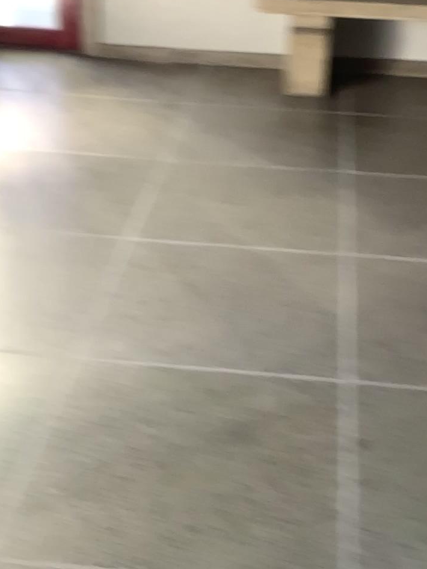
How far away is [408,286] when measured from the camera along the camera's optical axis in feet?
9.19

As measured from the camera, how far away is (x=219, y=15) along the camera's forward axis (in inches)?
182

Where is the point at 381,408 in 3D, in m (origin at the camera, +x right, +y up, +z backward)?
(0.39, -0.29, -2.29)

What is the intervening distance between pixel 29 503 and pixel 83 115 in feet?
7.72

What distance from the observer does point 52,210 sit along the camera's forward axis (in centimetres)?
319

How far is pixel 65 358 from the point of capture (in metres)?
2.46

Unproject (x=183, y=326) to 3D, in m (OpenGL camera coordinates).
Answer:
(-0.08, -0.11, -2.60)

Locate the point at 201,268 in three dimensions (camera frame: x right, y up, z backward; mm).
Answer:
(-36, 48, -2878)

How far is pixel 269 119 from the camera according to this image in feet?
13.3

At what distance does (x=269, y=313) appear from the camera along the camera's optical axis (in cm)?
266

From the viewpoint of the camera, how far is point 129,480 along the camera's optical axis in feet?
6.75

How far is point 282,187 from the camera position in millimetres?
3415

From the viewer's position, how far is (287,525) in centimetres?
195
